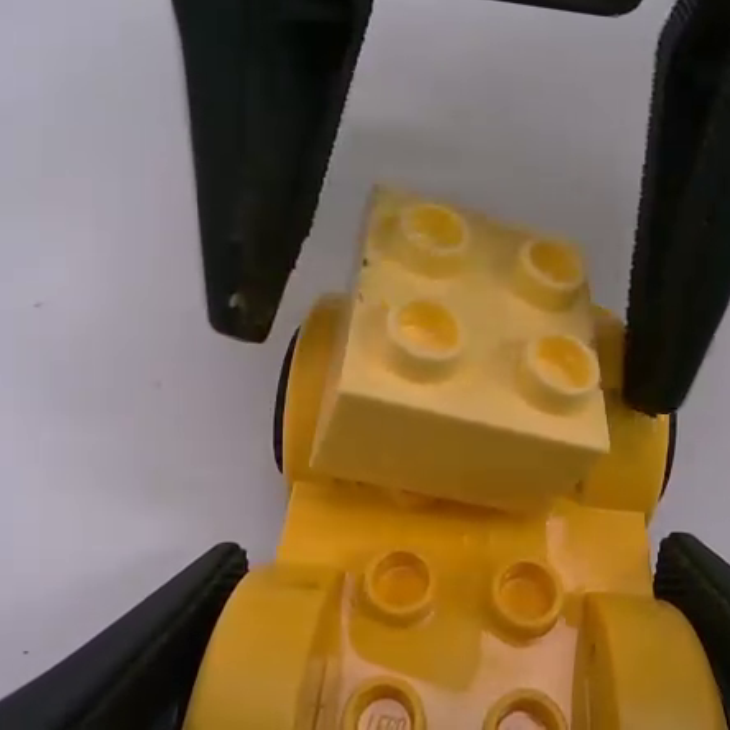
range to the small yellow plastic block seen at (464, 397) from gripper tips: 1.4 in
